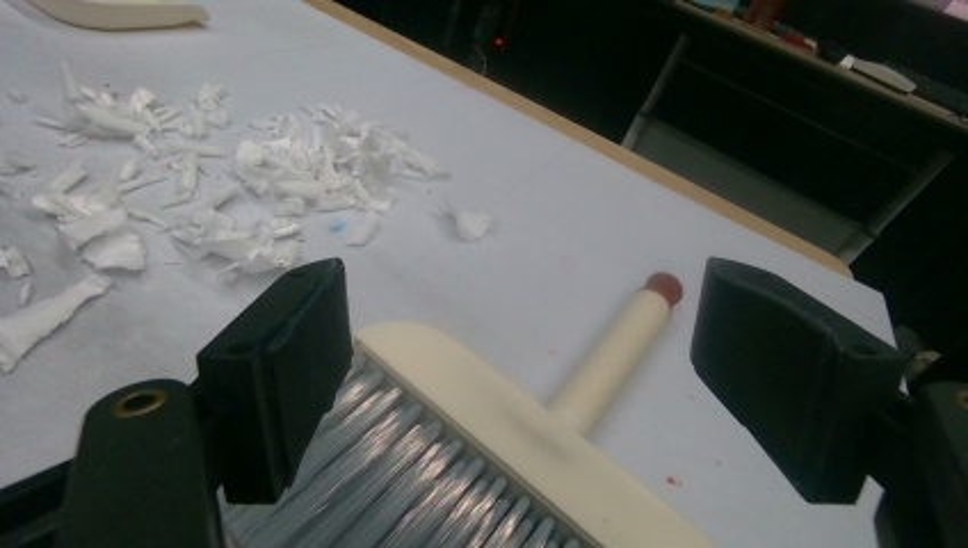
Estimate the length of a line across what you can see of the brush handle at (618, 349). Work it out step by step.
Actual size ≈ 2.1 cm
Opposite edges: (603, 338), (637, 364)
Size in pixels = sqrt((637 - 603)^2 + (364 - 338)^2) = 43 px
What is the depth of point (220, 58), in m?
0.38
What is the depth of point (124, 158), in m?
0.26
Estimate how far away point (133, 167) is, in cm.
25.2
